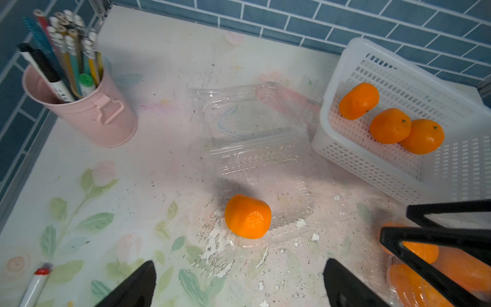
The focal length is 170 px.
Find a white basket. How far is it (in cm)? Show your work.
Location: (398, 74)
Edge pixels: (385, 193), (438, 78)
Apparent size = √((438 − 385)² + (193 − 78)²) = 127 px
Actual size ≈ 25.5 cm
Depth = focal length × actual size / apparent size = 170 × 25.5 / 127 = 34.1 cm
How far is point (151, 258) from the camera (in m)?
0.28
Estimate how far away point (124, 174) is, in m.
0.31
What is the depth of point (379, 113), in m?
0.40
